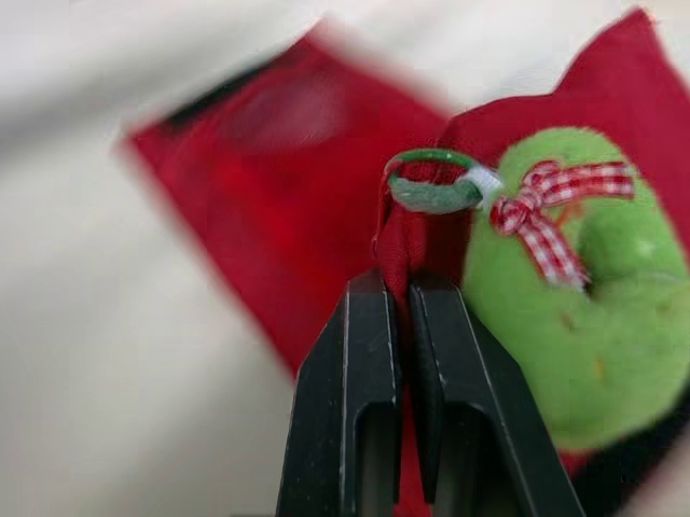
Find the distance between the spot at pixel (329, 323) and the camera.
71 millimeters
Guess how far the spot at pixel (520, 345) is from the lens.
72 millimeters
Please report the distance between the lens and the spot at pixel (382, 270).
86 millimeters
What depth does the camera see the spot at pixel (636, 373) at?
69 millimeters
Does the spot at pixel (465, 308) sit beyond the 32 millimeters mark from the camera? Answer yes or no.
yes
